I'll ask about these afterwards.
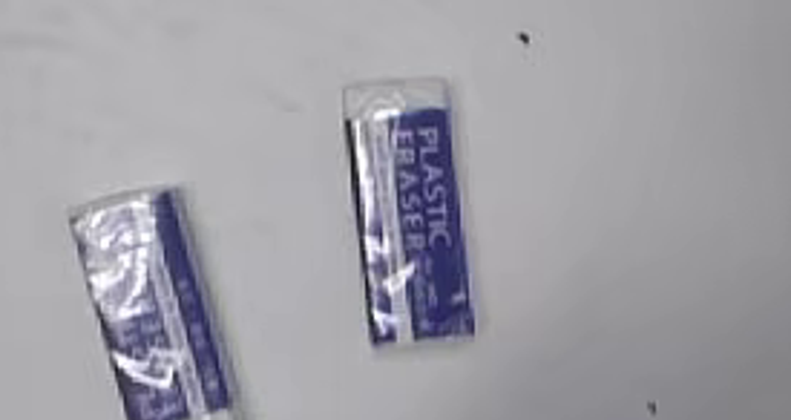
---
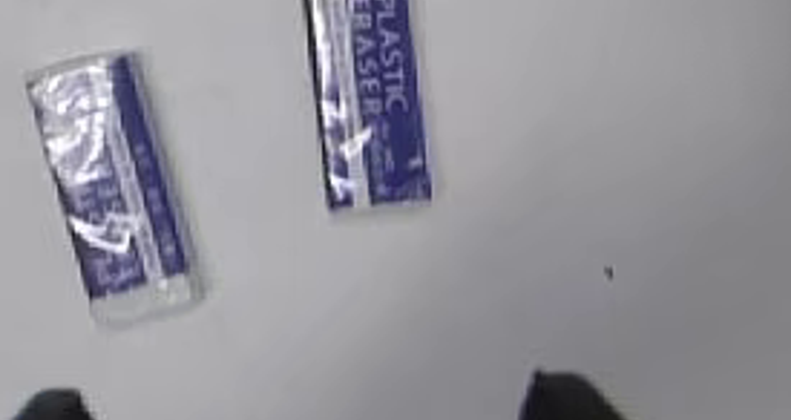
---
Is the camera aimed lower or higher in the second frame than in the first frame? Lower.
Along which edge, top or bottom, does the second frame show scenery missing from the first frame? Bottom.
